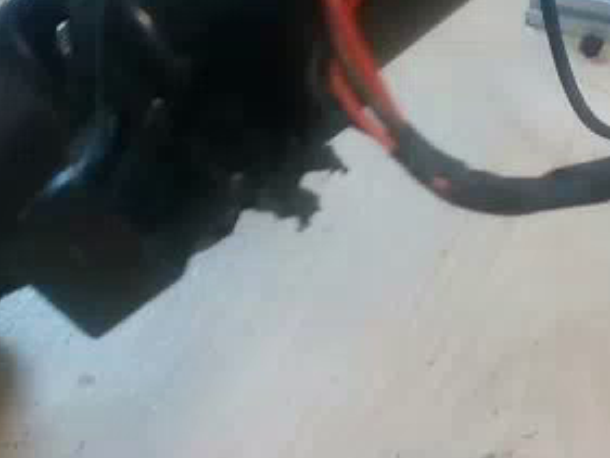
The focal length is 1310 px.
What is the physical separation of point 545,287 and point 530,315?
17 mm

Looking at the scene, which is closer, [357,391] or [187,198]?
[187,198]

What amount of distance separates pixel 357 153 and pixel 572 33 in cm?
14.2

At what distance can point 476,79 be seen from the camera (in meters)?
0.568

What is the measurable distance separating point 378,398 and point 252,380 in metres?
0.040

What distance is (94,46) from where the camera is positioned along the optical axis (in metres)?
0.232

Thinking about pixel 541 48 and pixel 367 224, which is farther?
pixel 541 48

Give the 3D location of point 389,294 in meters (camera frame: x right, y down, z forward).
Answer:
(0.029, 0.023, 0.456)

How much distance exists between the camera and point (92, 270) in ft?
0.835

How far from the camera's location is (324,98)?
230 mm

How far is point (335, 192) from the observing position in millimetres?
499

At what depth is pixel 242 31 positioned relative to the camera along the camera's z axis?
8.67 inches

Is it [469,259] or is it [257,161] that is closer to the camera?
[257,161]

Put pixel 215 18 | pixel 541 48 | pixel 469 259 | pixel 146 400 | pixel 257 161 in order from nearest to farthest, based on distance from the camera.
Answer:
1. pixel 215 18
2. pixel 257 161
3. pixel 146 400
4. pixel 469 259
5. pixel 541 48

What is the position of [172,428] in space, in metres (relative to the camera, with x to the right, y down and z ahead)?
(-0.040, 0.061, 0.400)

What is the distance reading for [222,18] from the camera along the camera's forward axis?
21.8 cm

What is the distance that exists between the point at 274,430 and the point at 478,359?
7.6 cm

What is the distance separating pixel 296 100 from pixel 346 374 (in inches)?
8.09

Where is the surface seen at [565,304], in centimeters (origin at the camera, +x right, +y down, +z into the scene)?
(9.0, 2.6, 46.0)

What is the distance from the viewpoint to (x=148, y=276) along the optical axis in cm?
25.3

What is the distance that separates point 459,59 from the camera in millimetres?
578

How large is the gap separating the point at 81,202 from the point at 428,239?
0.831ft

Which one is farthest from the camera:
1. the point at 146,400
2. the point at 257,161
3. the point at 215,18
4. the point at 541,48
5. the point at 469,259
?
the point at 541,48
